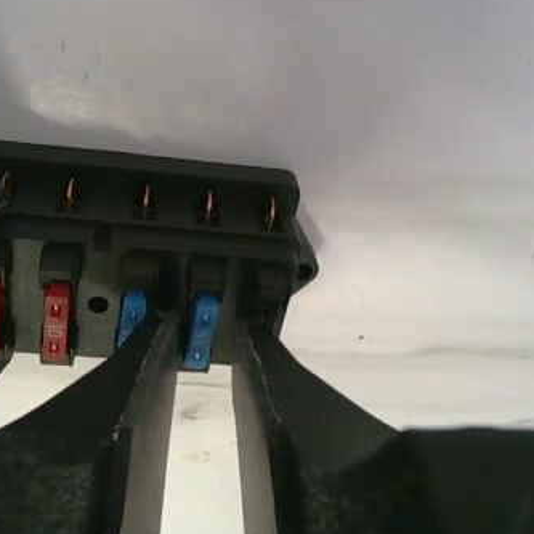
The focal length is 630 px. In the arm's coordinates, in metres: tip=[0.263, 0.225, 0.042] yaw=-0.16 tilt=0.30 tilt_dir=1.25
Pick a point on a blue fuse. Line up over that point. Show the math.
Blue fuse: pixel (207, 305)
Going straight down, the gripper lands at: (190, 325)
Offset right in the image ≈ 0.004 m
Offset up in the image ≈ 0.007 m
Image right, in the arm's axes = (cos(yaw), sin(yaw)) = (cos(-0.16), sin(-0.16)) = (0.987, -0.159)
Image up, in the arm's axes = (-sin(yaw), cos(yaw)) = (0.159, 0.987)
Move = offset right * image right + offset up * image up = 0.004 * (0.987, -0.159) + 0.007 * (0.159, 0.987) = (0.005, 0.006) m
New position = tip + move = (0.263, 0.225) + (0.005, 0.006) = (0.268, 0.231) m
Length of the move = sqrt(0.005^2 + 0.006^2) = 0.008 m
Lined up before moving (within 0.02 m)? 0.008 < 0.02, so yes
